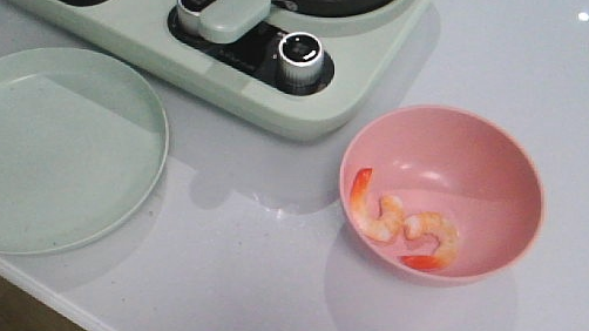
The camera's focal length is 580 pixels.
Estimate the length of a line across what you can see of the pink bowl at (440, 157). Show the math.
Physical span ≈ 13.0 cm
Opposite edges: (371, 123), (511, 263)
Apparent span = √((511 - 371)² + (263 - 123)²) = 198 px
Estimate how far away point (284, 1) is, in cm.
43.3
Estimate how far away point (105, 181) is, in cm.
43.3
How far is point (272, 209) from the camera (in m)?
0.436
